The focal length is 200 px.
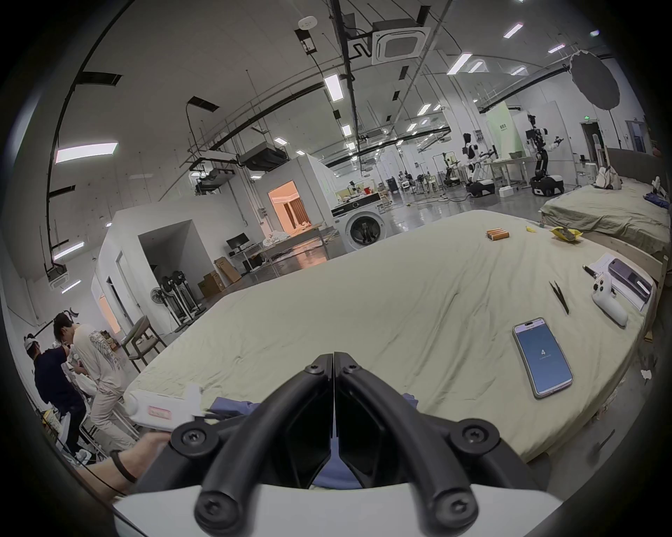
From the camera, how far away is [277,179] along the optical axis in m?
6.841

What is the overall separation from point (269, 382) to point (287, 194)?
7.893 meters

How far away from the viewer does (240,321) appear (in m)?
0.852

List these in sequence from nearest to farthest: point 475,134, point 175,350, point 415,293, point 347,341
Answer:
point 347,341 → point 415,293 → point 175,350 → point 475,134

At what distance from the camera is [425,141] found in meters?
6.856

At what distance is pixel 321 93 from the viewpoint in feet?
18.520

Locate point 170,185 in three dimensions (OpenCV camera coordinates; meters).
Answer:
(-7.249, -3.666, 6.230)

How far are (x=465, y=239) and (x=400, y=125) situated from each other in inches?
362.16

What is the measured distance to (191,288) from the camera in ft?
18.489

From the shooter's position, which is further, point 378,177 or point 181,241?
point 378,177

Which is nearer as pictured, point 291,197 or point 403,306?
point 403,306

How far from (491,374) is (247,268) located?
686.6 cm

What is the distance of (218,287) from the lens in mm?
5163

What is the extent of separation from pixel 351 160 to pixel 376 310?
8674 mm

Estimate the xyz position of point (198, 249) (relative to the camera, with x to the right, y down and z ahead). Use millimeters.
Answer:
(-4153, -601, 5090)

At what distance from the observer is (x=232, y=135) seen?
3.885 metres

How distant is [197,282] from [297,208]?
4.652 metres

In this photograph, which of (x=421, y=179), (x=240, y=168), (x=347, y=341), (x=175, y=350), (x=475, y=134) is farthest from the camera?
(x=421, y=179)

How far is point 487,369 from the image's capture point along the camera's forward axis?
0.235 m

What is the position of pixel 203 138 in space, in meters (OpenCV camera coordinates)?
(-4.486, -4.398, 4.786)

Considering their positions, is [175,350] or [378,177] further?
[378,177]

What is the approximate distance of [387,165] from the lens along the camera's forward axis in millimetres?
7563

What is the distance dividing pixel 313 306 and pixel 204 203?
21.904ft
